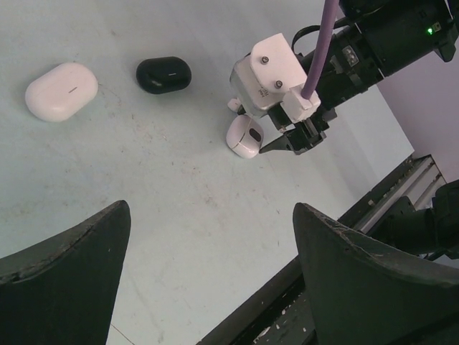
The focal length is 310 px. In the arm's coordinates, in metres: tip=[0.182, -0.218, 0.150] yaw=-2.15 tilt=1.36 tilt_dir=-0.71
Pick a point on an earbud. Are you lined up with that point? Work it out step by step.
Earbud: at (244, 133)
Spot straight below the gripper: (121, 256)
Gap right in the picture ≈ 0.122 m
Gap up in the picture ≈ 0.151 m
Picture right, in the arm's axes = (cos(yaw), sin(yaw)) = (cos(-2.15), sin(-2.15)) = (-0.547, -0.837)
Picture up, in the arm's axes = (-sin(yaw), cos(yaw)) = (0.837, -0.547)
Move = gap right × picture right + gap up × picture up = 0.122 × (-0.547, -0.837) + 0.151 × (0.837, -0.547) = (0.060, -0.185) m
New position = tip + move = (0.182, -0.218) + (0.060, -0.185) = (0.242, -0.403) m
Distance to move = √(0.060² + (-0.185)²) = 0.194 m
Lined up (within 0.02 m)? 0.194 ≥ 0.02, so no
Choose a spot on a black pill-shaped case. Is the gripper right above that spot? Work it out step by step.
Black pill-shaped case: at (162, 72)
Spot straight below the gripper: (121, 256)
Gap right in the picture ≈ 0.013 m
Gap up in the picture ≈ 0.190 m
Picture right, in the arm's axes = (cos(yaw), sin(yaw)) = (cos(-2.15), sin(-2.15)) = (-0.547, -0.837)
Picture up, in the arm's axes = (-sin(yaw), cos(yaw)) = (0.837, -0.547)
Move = gap right × picture right + gap up × picture up = 0.013 × (-0.547, -0.837) + 0.190 × (0.837, -0.547) = (0.152, -0.115) m
New position = tip + move = (0.182, -0.218) + (0.152, -0.115) = (0.334, -0.333) m
Distance to move = √(0.152² + (-0.115)²) = 0.191 m
Lined up (within 0.02 m)? 0.191 ≥ 0.02, so no
